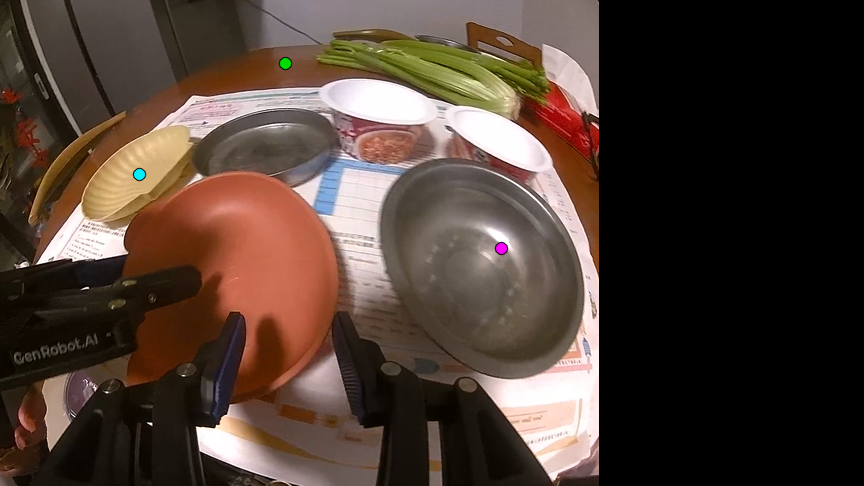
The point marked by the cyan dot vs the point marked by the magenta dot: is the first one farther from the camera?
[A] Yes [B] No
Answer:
[A] Yes
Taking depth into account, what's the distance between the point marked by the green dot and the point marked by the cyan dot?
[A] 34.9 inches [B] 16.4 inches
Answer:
[B] 16.4 inches
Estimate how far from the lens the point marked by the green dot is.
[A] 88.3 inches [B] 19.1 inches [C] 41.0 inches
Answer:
[B] 19.1 inches
